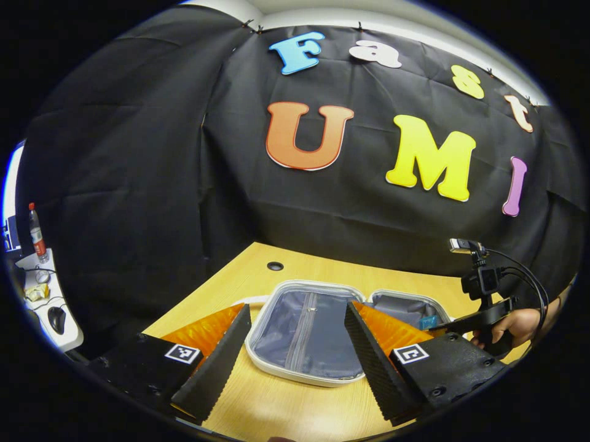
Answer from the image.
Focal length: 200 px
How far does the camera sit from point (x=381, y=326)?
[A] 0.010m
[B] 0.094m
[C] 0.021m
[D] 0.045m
B
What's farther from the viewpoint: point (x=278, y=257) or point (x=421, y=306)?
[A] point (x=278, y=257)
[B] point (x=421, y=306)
A
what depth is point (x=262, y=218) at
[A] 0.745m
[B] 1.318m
A
